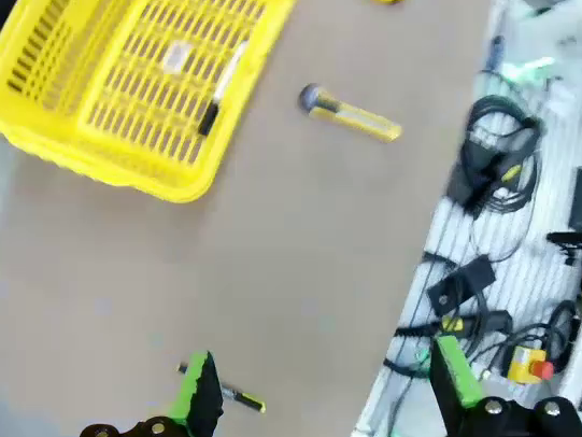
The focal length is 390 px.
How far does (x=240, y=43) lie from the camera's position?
0.482 meters

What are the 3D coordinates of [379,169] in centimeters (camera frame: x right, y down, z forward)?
(12.1, -6.8, 52.3)

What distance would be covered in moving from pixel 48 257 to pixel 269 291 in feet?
1.019

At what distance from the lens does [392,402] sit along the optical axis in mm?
662

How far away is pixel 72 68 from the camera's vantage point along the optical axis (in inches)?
15.70

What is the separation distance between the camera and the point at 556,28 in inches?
22.72

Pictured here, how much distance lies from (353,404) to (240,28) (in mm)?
553

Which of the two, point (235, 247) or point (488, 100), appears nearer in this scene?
point (235, 247)

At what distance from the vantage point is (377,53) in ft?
1.707

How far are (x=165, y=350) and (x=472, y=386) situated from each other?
463mm

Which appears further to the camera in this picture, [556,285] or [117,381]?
[556,285]

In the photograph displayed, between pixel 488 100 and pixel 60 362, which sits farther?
pixel 488 100

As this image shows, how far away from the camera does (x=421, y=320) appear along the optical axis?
68.1 cm

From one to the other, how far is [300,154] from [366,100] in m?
0.122

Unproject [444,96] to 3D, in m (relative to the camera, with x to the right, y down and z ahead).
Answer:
(0.230, -0.186, 0.536)

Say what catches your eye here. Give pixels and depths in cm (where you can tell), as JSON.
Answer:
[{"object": "pen", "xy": [225, 393]}, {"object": "white marker", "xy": [221, 85]}, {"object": "basket", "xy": [130, 79], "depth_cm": 46.8}]

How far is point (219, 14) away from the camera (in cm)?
48.0

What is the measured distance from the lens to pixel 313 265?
1.677 feet
